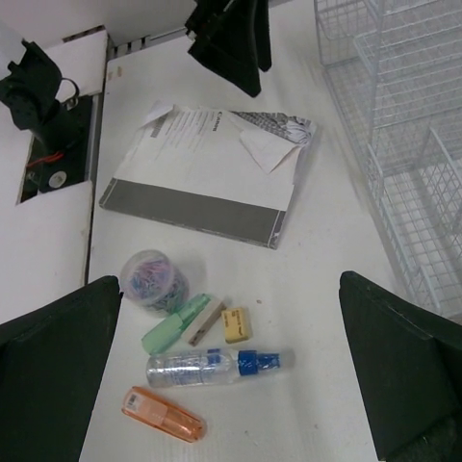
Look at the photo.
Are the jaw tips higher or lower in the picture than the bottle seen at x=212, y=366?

Higher.

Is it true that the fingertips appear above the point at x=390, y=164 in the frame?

No.

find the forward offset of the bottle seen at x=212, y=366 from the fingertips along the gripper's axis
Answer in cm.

5.1 cm.

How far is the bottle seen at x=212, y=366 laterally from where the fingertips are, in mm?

23 mm to the left.

